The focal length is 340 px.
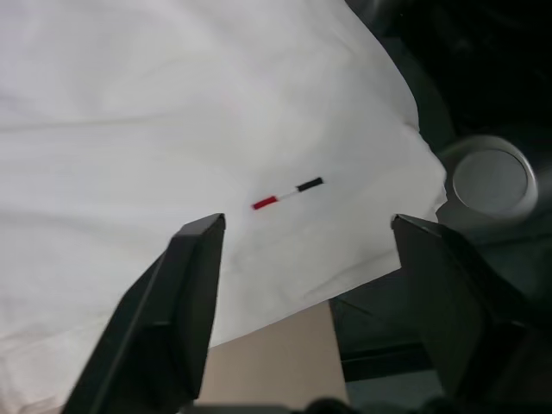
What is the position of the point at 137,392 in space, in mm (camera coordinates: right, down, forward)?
(-24, 33, 61)

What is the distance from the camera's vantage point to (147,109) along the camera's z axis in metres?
0.18

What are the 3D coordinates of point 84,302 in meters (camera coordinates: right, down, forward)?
(-0.090, 0.045, 0.161)

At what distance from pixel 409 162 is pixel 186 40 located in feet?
0.43

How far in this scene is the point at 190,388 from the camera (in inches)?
2.84

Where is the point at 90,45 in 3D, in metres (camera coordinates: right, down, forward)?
(-0.102, -0.092, 0.190)

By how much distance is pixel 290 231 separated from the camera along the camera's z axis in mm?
156

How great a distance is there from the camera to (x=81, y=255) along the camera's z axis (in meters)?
0.17

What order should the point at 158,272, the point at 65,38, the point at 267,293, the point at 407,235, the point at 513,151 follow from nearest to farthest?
1. the point at 158,272
2. the point at 407,235
3. the point at 267,293
4. the point at 65,38
5. the point at 513,151

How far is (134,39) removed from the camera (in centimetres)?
18.7

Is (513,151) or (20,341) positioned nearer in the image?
(20,341)

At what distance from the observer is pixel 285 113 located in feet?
0.54

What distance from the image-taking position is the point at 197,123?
0.566ft

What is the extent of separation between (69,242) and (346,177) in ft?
0.46

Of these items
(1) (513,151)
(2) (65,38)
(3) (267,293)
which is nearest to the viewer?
(3) (267,293)

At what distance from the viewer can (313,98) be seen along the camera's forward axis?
0.16 meters

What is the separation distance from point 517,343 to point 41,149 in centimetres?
21.2

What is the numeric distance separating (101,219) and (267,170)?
0.09m

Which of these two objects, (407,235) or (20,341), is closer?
(407,235)

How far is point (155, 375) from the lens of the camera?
64 mm

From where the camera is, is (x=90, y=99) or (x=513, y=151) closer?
(x=90, y=99)

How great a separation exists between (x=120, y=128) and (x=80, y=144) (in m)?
0.02
